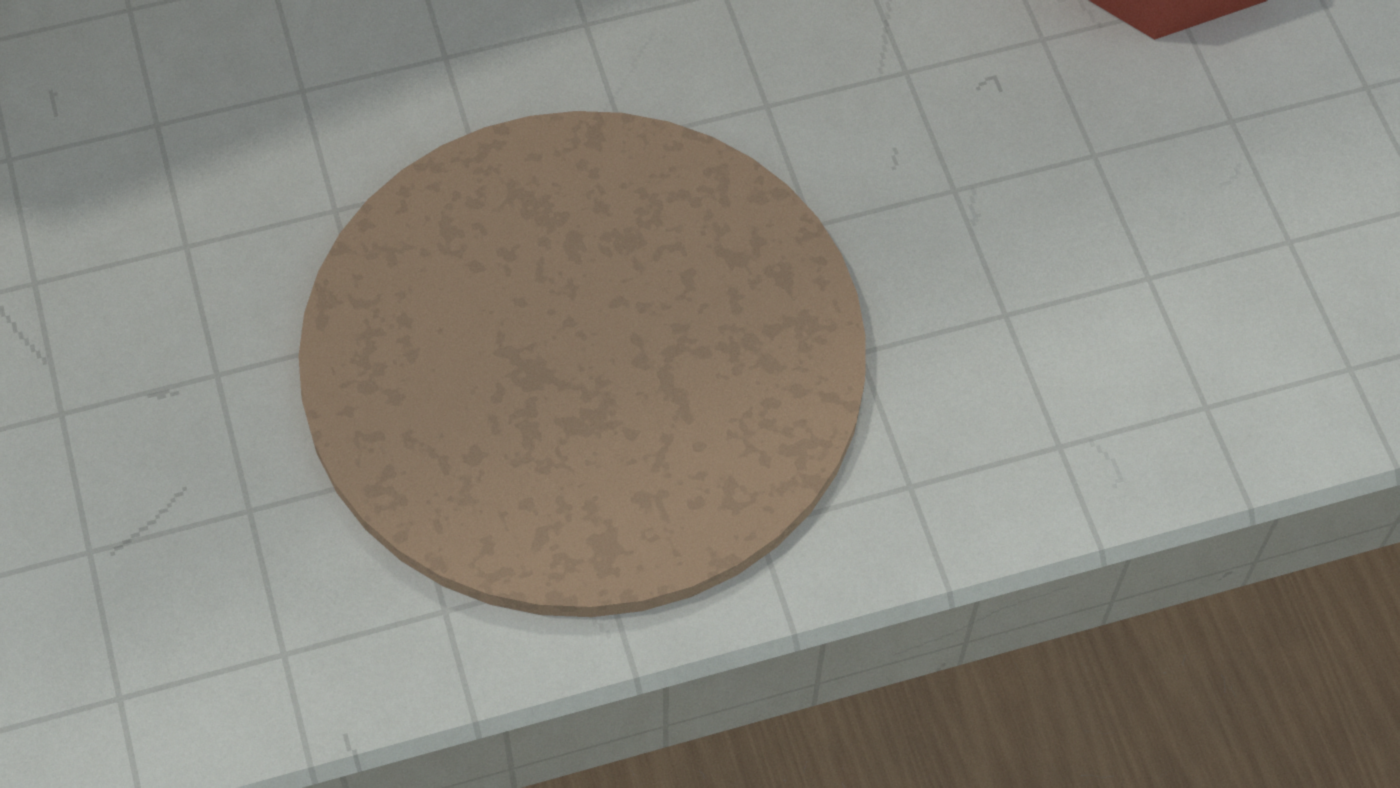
I'd like the distance from the camera to the coaster located at (582, 363). In m, please. Return JSON.
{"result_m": 0.398}
how far is the surface at (512, 393) from the coaster located at (582, 363) in real life
In m, please. Return JSON.
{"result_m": 0.012}
how far is it the surface at (661, 241) to the surface at (1388, 359)
In m, please. Return JSON.
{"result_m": 0.119}
Quick one: depth of the surface at (481, 762) in m? Return JSON.
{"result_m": 0.384}
